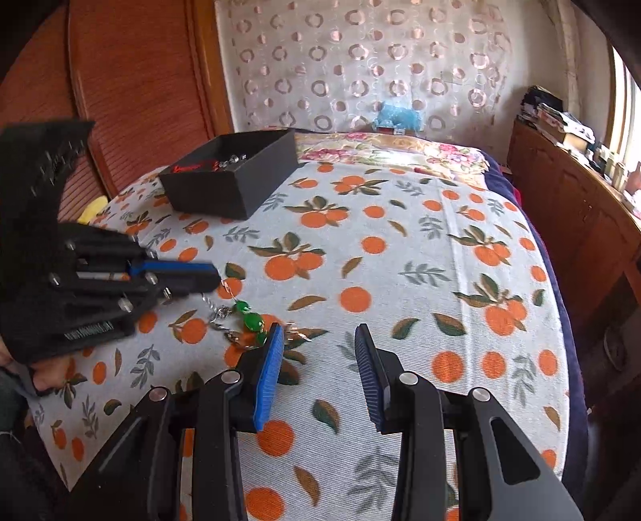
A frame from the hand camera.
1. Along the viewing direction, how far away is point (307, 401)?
12.1 centimeters.
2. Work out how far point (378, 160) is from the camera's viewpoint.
100.5 centimeters.
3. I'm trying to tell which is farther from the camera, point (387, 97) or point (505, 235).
Point (387, 97).
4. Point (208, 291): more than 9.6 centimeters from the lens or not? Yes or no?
Yes.
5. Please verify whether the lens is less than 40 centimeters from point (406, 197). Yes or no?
Yes.
